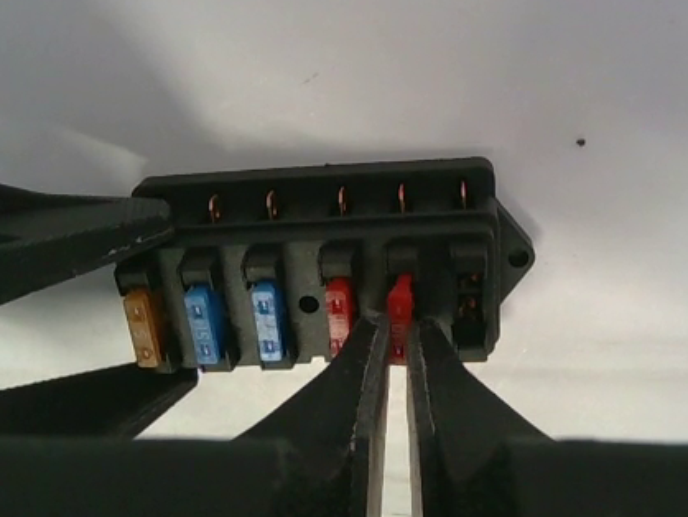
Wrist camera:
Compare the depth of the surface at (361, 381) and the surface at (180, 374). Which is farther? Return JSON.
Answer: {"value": "surface at (180, 374)"}
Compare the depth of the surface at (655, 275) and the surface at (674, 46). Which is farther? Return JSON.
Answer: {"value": "surface at (655, 275)"}
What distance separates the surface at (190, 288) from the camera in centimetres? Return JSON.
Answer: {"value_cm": 16.3}
